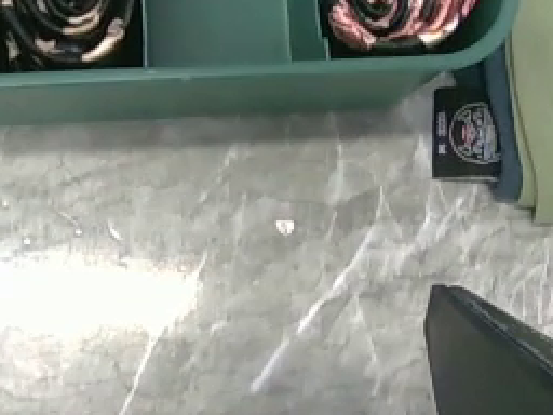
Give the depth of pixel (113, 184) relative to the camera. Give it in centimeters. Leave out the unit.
34.2

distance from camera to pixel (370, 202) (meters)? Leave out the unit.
0.353

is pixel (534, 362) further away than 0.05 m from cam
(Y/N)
Y

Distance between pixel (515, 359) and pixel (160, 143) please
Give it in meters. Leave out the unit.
0.255

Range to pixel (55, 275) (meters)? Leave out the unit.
0.334

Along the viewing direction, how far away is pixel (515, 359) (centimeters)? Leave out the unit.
10.9

